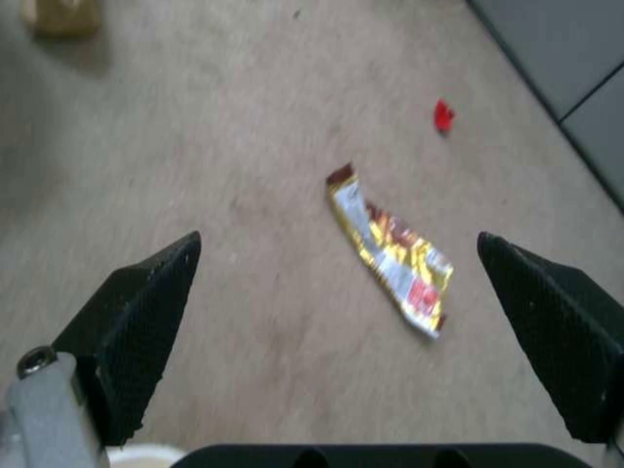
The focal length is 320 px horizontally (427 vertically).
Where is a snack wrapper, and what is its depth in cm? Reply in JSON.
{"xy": [410, 268], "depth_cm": 41.4}
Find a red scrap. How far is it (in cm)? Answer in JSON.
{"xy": [442, 114], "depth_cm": 65.4}
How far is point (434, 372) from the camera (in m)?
0.398
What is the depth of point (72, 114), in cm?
31.8
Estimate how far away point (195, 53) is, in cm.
42.5
